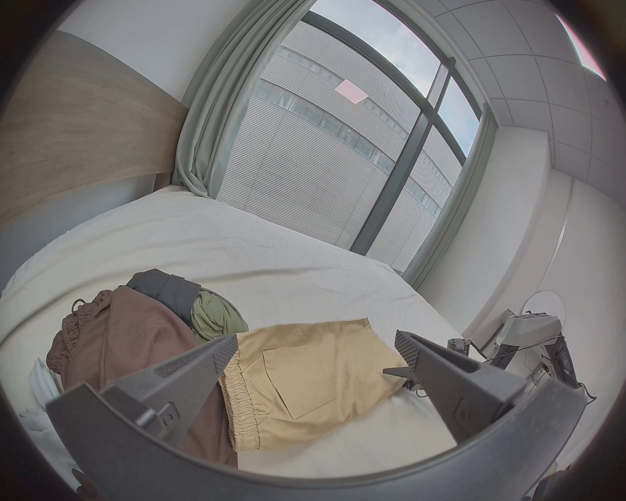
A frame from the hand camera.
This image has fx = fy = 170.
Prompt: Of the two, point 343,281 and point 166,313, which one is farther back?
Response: Point 343,281

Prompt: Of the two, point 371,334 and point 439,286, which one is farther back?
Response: Point 439,286

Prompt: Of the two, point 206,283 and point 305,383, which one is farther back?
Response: Point 206,283

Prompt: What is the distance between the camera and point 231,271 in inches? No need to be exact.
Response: Approximately 18 inches

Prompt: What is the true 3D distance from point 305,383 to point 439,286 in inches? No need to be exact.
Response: Approximately 84 inches

